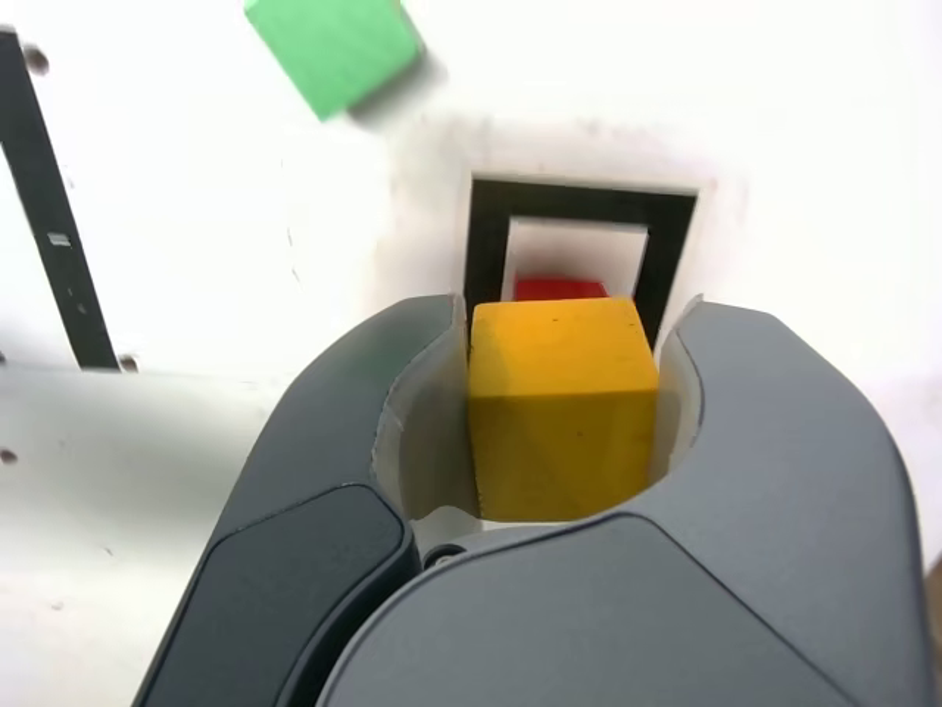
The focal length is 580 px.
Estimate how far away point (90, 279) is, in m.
0.261
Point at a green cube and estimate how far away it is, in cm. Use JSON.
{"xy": [334, 47], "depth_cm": 17.8}
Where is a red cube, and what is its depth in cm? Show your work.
Position in the image: (561, 286)
Edge pixels: (514, 287), (604, 287)
Apparent size = 604 - 514 = 90 px
Real size ≈ 4.1 cm
Distance from the camera = focal length × real size / apparent size = 580 × 4.1 / 90 = 26.4 cm
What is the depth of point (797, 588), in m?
0.054
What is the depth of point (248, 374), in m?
0.289
